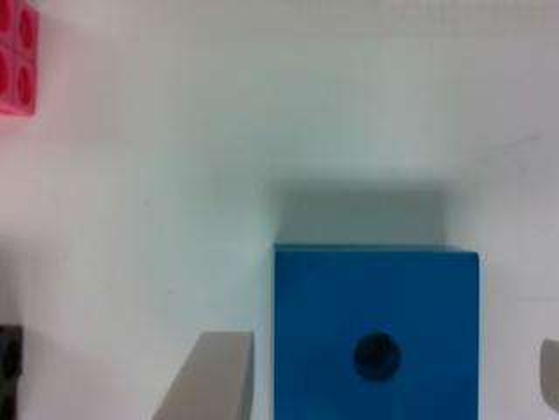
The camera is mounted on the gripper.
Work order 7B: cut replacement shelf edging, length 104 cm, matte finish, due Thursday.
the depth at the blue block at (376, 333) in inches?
about 7.0 inches

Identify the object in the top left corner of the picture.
It is a pink cube-like block with round circles on its faces.

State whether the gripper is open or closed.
The gripper is open.

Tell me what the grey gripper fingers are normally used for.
They are normally used for grasping and holding objects.

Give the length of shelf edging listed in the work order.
The listed length is 104 cm.

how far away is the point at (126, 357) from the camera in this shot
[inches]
about 7.7 inches

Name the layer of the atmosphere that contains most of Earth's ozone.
Most of Earth's ozone is in the stratosphere.

